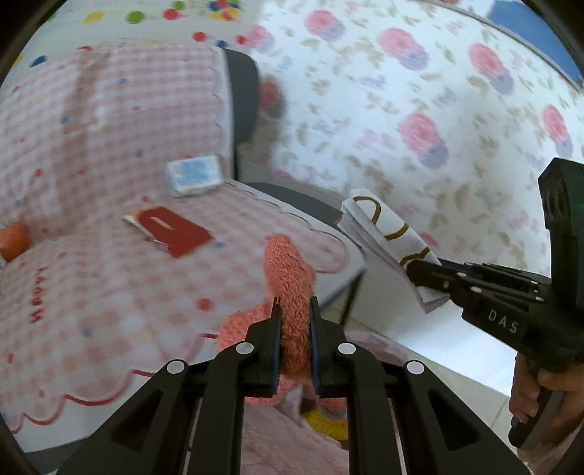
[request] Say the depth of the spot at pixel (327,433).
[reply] ~296 mm.
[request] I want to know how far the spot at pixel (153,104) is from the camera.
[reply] ~303 mm.
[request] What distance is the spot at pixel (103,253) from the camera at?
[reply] ~211 mm.
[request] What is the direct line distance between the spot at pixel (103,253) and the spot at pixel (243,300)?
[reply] ~197 mm.
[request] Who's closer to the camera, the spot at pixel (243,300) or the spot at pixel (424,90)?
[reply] The spot at pixel (243,300).
